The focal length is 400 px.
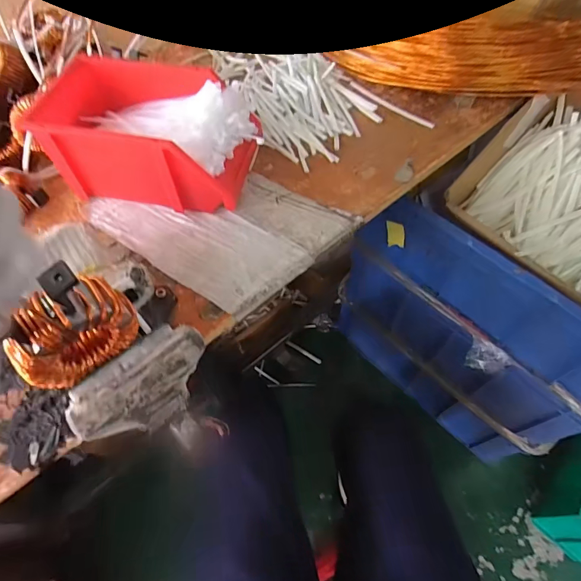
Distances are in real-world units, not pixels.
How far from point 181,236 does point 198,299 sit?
0.307 ft

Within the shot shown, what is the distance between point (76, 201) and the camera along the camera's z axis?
0.538 metres

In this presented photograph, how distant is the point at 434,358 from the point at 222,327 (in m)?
0.634

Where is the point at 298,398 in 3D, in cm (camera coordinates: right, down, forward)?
(2.4, 32.0, 117.8)

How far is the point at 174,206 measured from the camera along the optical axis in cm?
50.0

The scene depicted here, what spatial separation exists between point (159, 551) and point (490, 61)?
1233mm

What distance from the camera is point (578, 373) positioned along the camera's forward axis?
0.605m

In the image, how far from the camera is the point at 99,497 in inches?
39.38

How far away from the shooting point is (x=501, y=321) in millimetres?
690

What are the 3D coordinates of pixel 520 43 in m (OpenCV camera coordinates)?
(0.350, -0.375, 0.605)

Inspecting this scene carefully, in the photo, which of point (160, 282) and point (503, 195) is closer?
point (160, 282)

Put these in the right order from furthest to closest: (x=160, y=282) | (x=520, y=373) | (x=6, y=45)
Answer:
(x=520, y=373) > (x=6, y=45) > (x=160, y=282)

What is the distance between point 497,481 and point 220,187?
3.475ft

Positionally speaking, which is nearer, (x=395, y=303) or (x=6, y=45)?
(x=6, y=45)

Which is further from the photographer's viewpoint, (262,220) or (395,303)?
(395,303)

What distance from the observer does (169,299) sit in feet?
1.466

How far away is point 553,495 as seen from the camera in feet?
3.450

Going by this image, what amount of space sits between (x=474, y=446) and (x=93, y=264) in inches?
42.94

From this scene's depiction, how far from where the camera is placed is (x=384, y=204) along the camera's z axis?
52.4 cm

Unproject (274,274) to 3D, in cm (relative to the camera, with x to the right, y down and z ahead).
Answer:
(-1.9, -1.9, 47.6)

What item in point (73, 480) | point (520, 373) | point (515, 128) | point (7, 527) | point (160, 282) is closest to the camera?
point (160, 282)

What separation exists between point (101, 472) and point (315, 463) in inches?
21.92

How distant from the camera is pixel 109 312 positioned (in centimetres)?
25.8
